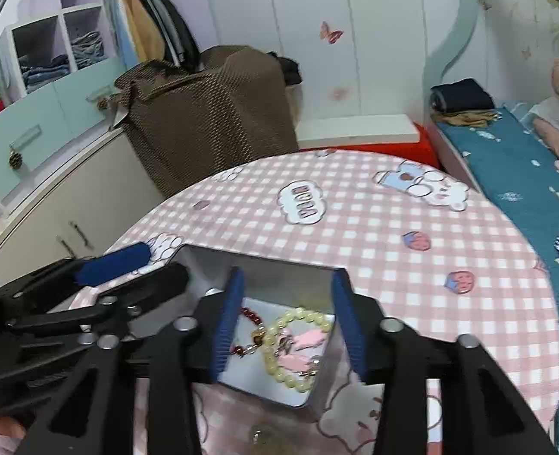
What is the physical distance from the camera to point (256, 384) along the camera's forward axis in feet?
0.592

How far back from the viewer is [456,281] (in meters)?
0.203

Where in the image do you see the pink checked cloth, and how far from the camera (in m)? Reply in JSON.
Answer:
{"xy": [413, 237], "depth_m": 0.255}

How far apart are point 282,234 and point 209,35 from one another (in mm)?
1392

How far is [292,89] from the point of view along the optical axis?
1.343 metres

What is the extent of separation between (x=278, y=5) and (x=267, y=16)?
0.085 meters

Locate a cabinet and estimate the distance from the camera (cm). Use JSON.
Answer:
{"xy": [82, 203], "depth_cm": 68.7}

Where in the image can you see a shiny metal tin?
(320, 399)

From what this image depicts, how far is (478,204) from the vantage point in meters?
0.262

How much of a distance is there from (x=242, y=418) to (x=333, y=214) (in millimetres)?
239

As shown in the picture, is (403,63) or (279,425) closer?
(279,425)

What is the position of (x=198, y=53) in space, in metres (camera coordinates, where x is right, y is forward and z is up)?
(-0.441, 1.156, 0.921)

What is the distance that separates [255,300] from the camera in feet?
0.782

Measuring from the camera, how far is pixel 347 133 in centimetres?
121.8

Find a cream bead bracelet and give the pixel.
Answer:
[286,371]

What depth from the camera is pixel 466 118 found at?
3.080 ft

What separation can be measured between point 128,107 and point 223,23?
786 mm

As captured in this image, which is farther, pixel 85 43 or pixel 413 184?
pixel 85 43

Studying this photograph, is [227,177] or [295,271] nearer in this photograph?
[295,271]

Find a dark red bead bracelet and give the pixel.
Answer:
[252,316]

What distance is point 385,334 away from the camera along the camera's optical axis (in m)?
0.072

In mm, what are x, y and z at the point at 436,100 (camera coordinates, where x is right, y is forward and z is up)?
(765, 1022, 605)
